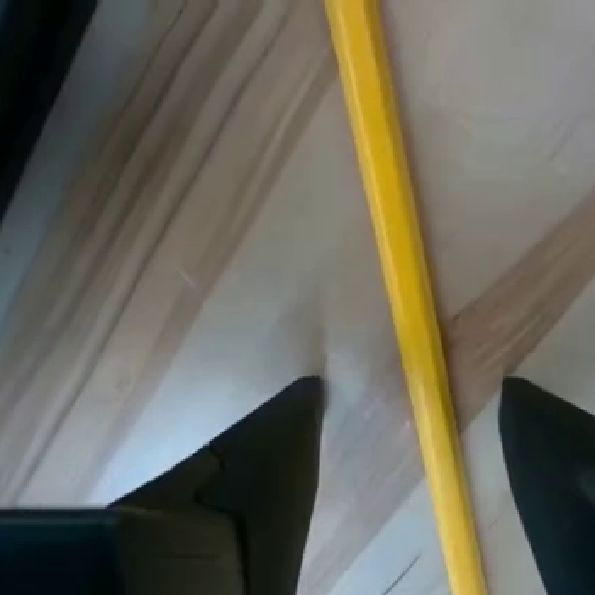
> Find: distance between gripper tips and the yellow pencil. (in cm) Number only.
2.4
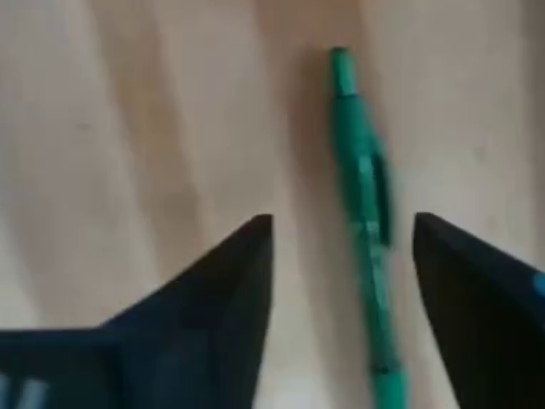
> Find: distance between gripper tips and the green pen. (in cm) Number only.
3.1
